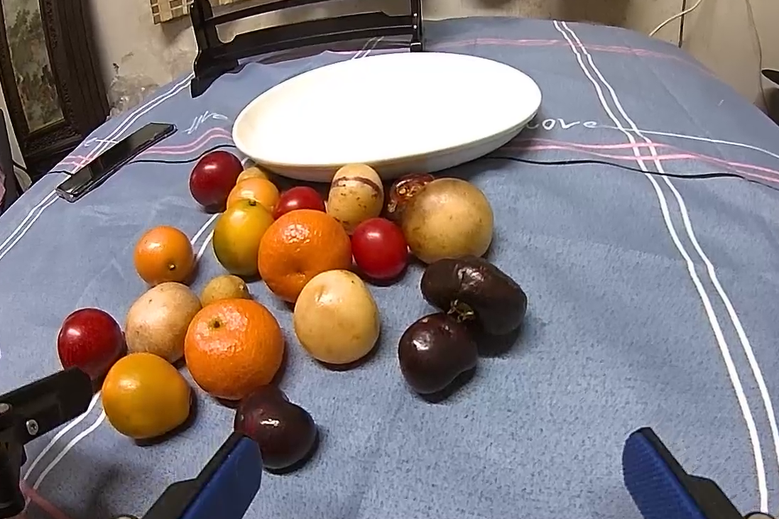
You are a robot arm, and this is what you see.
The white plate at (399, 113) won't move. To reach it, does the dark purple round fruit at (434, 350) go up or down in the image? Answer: up
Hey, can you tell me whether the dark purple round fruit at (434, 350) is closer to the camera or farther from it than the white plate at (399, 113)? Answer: closer
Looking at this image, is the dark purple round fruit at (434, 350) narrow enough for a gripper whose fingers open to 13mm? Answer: nope
